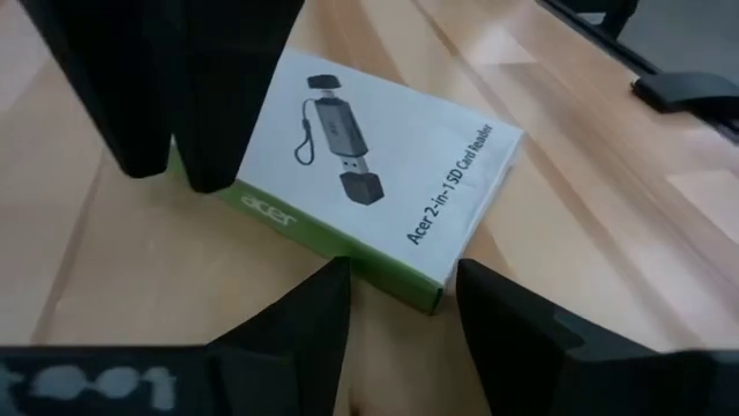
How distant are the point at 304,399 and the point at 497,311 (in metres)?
0.042

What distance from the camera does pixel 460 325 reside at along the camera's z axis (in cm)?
10.8

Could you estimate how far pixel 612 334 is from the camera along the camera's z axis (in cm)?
6.2

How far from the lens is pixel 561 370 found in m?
0.057

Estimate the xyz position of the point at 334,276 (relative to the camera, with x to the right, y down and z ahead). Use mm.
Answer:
(-9, 16, 91)

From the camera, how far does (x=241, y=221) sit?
0.131m

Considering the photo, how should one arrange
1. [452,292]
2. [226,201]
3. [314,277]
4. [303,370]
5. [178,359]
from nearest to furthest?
[178,359] < [303,370] < [314,277] < [452,292] < [226,201]

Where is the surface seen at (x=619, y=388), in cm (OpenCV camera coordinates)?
(3.1, 2.2, 4.6)

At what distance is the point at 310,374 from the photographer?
2.47 inches

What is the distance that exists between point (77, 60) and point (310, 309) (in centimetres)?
7.3

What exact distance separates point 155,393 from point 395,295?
82mm

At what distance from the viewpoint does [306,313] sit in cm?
7.1

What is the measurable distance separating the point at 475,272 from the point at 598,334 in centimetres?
3.3

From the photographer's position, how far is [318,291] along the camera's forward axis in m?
0.082

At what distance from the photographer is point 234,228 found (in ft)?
0.424

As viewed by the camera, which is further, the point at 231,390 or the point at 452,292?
the point at 452,292

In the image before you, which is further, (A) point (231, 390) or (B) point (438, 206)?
(B) point (438, 206)

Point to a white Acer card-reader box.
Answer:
(370, 173)
